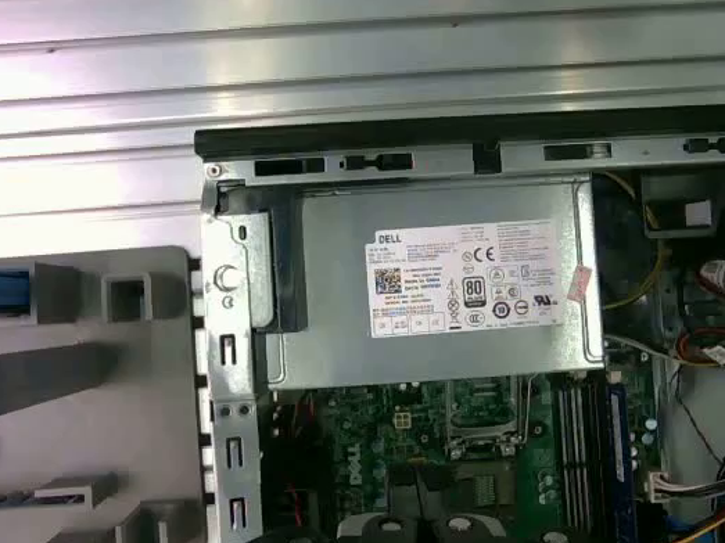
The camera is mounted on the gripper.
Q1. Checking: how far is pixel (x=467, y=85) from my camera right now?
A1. 15.0 in

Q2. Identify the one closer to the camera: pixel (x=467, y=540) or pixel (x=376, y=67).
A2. pixel (x=467, y=540)

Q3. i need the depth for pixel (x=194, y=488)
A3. 14.2 in

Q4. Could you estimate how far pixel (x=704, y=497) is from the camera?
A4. 12.2 in

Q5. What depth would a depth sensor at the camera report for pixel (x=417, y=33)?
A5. 15.1 in

